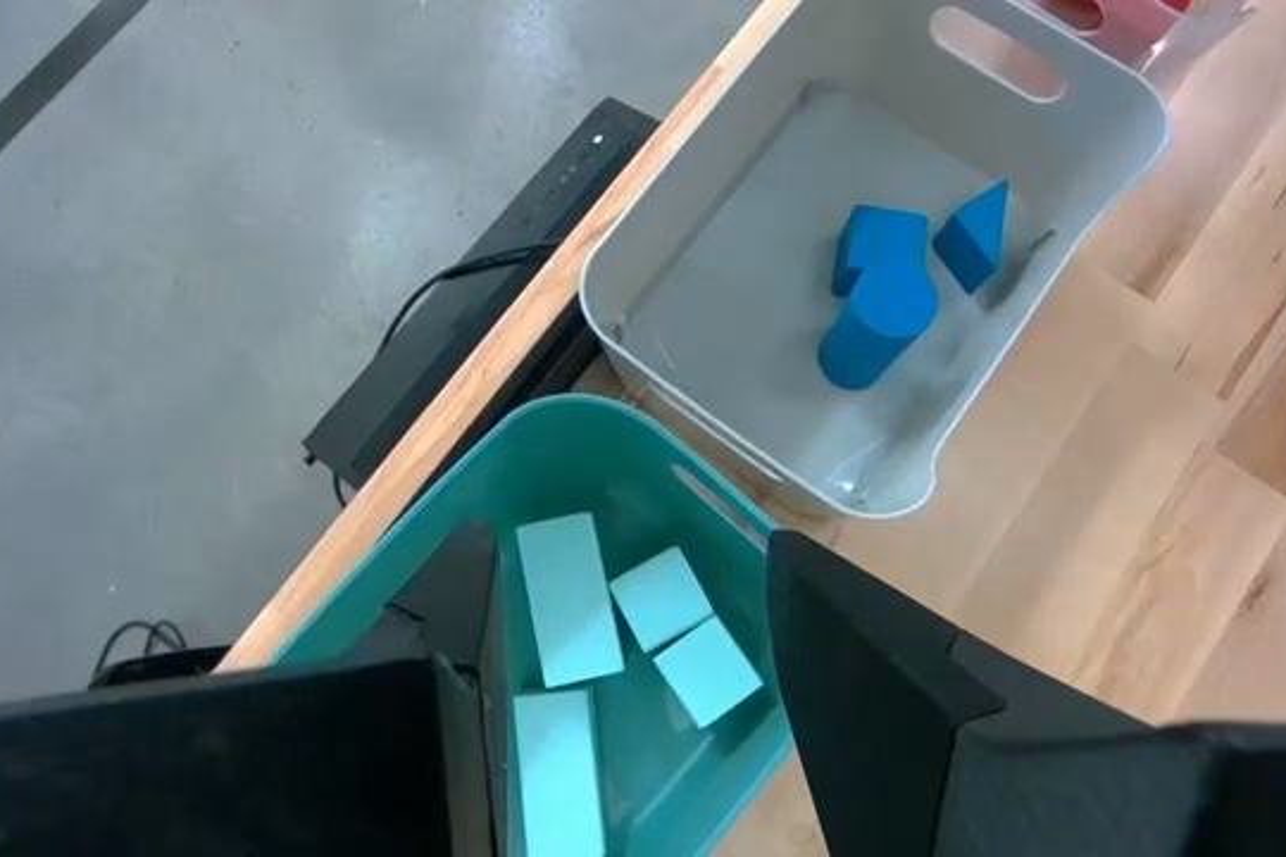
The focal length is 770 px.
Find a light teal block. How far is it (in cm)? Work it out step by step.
Position in the image: (565, 593)
Edge pixels: (550, 519), (585, 677)
Size in the image = √((585 - 550)² + (677 - 519)²) = 162 px
Physical size ≈ 5.9 cm
Distance = focal length × physical size / size in the image = 770 × 5.9 / 162 = 28.0 cm
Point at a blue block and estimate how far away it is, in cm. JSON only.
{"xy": [968, 241], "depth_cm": 31.4}
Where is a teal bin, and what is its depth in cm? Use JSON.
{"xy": [577, 455], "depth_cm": 29.1}
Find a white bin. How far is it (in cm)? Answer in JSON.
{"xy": [863, 117], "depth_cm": 35.1}
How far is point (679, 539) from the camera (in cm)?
31.4
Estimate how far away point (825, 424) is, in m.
0.325
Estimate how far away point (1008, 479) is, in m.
0.320
